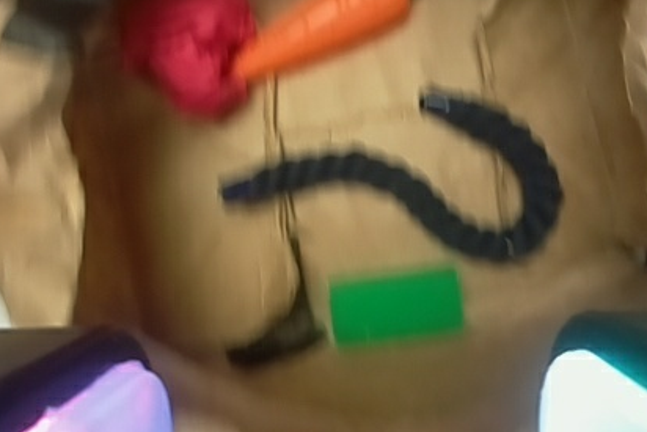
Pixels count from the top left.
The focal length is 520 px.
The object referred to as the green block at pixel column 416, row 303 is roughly 6 cm long.
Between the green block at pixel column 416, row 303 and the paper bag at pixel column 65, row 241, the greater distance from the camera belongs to the green block.
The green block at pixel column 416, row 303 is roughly 3 cm across.
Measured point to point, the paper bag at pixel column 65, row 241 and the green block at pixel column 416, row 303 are 15 cm apart.
